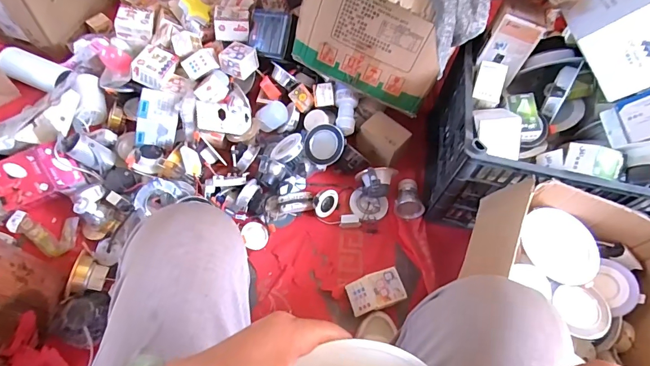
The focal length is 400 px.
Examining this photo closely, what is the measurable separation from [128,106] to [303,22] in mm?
480

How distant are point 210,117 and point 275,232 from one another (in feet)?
0.985

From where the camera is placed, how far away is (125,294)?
37.6cm

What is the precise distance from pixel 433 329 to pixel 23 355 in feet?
2.254

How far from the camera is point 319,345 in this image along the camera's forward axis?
8.72 inches

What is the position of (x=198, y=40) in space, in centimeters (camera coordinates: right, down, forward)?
(-32.1, -36.1, 100.9)

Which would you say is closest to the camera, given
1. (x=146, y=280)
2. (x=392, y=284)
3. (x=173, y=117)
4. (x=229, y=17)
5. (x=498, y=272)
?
(x=146, y=280)

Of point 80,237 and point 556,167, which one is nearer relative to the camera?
point 556,167

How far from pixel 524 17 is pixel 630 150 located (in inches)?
11.89

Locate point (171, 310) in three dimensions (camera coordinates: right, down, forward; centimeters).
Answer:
(-13.9, 11.6, 36.1)

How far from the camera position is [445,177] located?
33.41 inches

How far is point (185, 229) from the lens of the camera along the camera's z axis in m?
0.391

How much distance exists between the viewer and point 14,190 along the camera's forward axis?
82.6 centimetres

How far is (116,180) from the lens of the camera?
868mm

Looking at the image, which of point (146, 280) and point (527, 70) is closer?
point (146, 280)

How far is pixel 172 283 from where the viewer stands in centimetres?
36.6

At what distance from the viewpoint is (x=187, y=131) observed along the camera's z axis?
2.954 feet

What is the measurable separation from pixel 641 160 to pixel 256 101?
80.5cm

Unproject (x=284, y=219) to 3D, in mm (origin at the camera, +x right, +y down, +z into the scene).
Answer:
(-92, 84, 904)

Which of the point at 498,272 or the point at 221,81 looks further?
the point at 221,81

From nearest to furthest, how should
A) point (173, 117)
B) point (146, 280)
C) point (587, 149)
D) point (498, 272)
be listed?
point (146, 280) → point (498, 272) → point (587, 149) → point (173, 117)

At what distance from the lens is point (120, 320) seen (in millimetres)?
367

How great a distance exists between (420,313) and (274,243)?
0.488m
